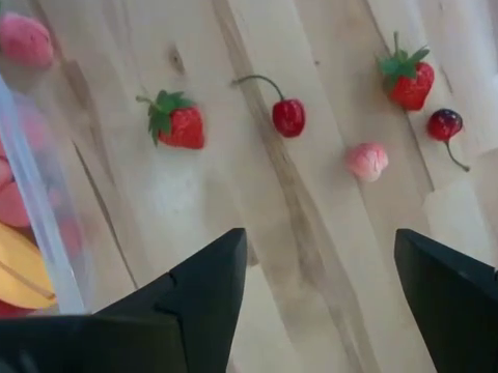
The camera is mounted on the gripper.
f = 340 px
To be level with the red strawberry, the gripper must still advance 11.1 cm.
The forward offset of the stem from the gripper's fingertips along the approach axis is 15.1 cm.
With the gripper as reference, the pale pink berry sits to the right.
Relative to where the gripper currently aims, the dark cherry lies 9.4 cm to the right and 1.2 cm up.
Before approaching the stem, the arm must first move 3.0 cm to the left and 4.1 cm up.
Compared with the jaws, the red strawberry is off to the left.
